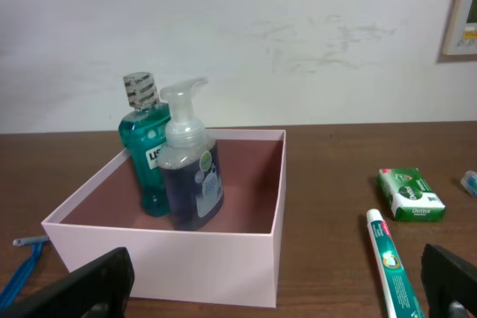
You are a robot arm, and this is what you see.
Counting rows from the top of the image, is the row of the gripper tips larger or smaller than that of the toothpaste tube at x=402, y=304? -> The row number is smaller for the gripper tips.
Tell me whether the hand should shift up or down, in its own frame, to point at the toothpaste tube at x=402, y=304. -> It's down in the gripper's frame.
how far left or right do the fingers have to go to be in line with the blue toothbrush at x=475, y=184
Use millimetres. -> It comes to 281 mm right.
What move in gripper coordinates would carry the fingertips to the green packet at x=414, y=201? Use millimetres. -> You'd move 173 mm right, 119 mm down and 220 mm forward.
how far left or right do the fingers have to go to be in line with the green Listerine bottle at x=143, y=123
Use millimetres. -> It comes to 141 mm left.
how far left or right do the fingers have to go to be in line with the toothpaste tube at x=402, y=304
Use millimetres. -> It comes to 113 mm right.
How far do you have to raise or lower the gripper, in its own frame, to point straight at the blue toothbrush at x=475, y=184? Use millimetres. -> Move 123 mm down.
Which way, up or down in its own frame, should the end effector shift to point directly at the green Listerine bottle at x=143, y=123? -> It's down.
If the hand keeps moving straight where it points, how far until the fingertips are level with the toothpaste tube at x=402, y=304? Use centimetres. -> It's 9.8 cm.
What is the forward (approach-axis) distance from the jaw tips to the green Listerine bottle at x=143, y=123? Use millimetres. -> About 230 mm along the axis.
